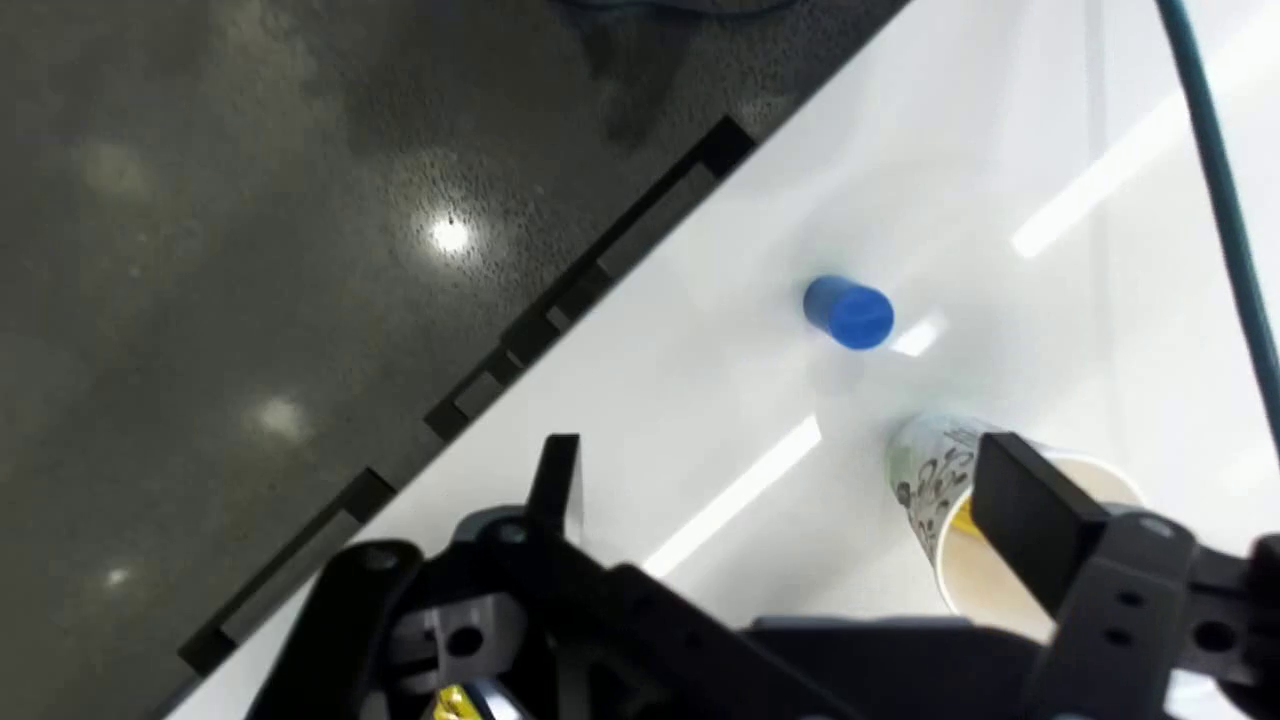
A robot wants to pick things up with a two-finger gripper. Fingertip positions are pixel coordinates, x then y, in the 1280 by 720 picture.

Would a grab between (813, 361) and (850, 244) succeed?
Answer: Yes

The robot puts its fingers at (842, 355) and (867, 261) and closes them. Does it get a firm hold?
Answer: Yes

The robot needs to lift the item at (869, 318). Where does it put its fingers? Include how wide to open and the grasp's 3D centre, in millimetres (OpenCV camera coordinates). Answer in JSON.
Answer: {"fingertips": [[815, 350], [877, 264]], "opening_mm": 50, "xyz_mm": [98, -28, 357]}

